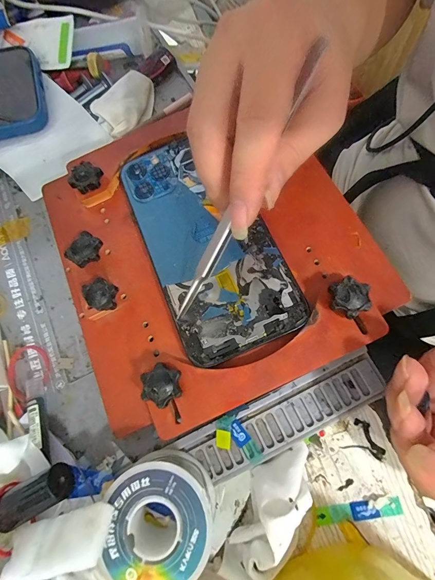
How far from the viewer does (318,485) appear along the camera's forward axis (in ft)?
0.566

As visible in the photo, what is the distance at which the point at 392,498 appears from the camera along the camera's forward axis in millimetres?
167

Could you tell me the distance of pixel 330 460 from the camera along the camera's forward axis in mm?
176

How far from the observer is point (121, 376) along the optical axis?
0.187 m

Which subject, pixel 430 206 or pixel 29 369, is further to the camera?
pixel 430 206

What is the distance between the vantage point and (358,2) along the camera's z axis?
0.191 m

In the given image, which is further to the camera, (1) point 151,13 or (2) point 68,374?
(1) point 151,13

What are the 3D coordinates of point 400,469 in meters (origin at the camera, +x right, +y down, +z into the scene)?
(0.103, 0.101, 0.171)

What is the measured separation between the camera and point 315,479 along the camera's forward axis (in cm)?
17.3

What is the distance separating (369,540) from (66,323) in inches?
8.81

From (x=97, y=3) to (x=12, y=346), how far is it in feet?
1.066

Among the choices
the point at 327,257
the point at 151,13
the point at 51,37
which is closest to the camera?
the point at 327,257

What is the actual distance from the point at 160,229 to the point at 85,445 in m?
0.144

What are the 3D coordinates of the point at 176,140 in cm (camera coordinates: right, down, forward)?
(-3.1, -11.2, 22.7)

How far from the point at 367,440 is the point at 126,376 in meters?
0.148

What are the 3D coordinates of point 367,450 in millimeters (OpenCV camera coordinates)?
(87, 93, 176)

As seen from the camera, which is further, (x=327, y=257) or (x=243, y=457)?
(x=327, y=257)

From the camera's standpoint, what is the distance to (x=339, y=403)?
0.591 ft

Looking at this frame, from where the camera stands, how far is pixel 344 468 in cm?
17.4

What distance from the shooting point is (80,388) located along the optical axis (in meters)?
0.196

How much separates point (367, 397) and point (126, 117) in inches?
10.78

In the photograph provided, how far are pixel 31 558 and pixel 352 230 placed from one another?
9.45 inches

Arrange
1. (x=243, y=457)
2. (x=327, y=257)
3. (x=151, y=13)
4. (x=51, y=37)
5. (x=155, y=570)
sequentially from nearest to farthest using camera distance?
1. (x=155, y=570)
2. (x=243, y=457)
3. (x=327, y=257)
4. (x=51, y=37)
5. (x=151, y=13)
